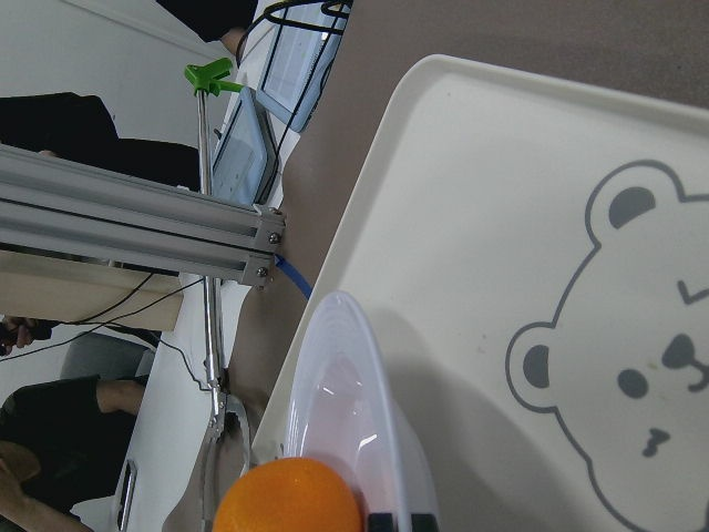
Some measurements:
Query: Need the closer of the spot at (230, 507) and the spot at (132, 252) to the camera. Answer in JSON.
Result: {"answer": "spot at (230, 507)"}
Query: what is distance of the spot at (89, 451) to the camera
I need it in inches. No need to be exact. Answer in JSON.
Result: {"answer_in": 55}
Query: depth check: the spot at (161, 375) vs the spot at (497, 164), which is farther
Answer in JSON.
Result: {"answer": "spot at (161, 375)"}
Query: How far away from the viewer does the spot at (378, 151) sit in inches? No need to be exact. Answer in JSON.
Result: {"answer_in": 13}
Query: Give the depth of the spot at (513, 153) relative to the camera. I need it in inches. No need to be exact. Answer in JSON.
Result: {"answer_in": 9}
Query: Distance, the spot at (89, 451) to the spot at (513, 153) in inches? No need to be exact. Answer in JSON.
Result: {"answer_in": 59}
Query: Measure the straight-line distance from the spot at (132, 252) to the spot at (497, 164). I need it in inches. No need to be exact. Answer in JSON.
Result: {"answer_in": 11}
